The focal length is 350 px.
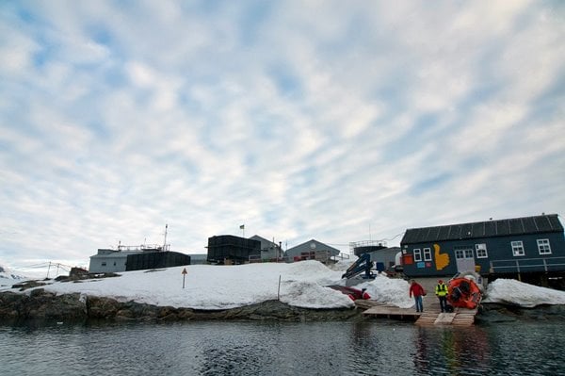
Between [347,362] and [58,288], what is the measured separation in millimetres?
33990

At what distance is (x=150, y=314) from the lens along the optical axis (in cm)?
3078

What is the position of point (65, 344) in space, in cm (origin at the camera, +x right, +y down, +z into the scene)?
(-1151, 829, 1830)

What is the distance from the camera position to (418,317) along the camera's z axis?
80.6ft

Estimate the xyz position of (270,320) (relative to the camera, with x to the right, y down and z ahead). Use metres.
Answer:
(-0.97, 10.95, 28.47)

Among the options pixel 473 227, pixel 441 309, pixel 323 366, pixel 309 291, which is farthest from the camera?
pixel 473 227

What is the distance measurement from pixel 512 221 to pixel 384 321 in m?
23.2

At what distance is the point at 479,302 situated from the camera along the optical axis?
26.3 metres

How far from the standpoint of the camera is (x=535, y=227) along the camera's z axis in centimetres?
3575

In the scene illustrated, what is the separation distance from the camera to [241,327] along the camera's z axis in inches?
963

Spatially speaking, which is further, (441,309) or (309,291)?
(309,291)

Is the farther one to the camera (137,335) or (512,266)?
(512,266)

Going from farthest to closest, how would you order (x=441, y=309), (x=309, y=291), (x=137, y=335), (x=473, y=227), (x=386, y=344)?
(x=473, y=227) → (x=309, y=291) → (x=441, y=309) → (x=137, y=335) → (x=386, y=344)

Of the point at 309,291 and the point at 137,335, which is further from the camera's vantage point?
the point at 309,291

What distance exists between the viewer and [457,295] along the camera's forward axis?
25.7 metres

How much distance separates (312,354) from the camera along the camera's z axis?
14.7 meters

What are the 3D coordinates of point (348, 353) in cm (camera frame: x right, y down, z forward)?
(282, 704, 1466)

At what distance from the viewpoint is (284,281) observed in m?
35.6

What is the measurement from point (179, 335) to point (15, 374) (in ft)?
31.2

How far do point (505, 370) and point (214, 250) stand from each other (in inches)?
2109

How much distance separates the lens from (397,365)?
489 inches

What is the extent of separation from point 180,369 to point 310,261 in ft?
109

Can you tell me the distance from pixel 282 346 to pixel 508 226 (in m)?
32.5
